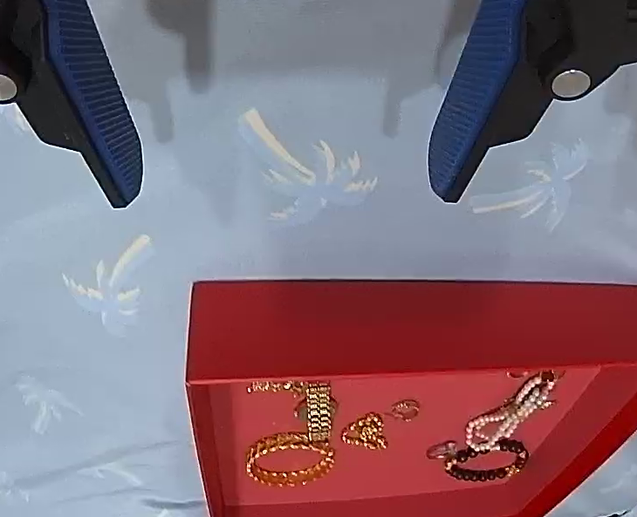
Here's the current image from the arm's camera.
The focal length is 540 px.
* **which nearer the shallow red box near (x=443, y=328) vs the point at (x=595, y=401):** The shallow red box near (x=443, y=328)
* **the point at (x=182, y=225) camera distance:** 195 mm
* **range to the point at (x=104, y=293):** 213 mm
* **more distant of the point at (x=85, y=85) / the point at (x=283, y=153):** The point at (x=283, y=153)
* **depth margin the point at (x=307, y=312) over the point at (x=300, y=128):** 36 mm
